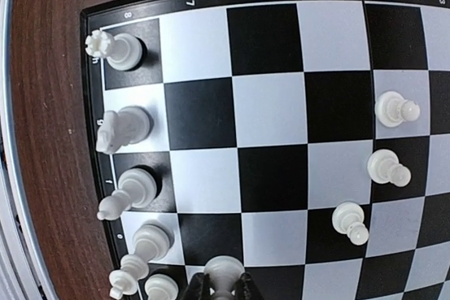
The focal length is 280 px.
Q1. Are the gripper fingertips closer than 7 in to the board at 270,97?
A1. yes

Q2. how do i move the hand so it points straight at the pawn at 223,273, left/right and up/down
Reply in plain English.
A2. Translate 0.0 in to the right and 0.2 in up.

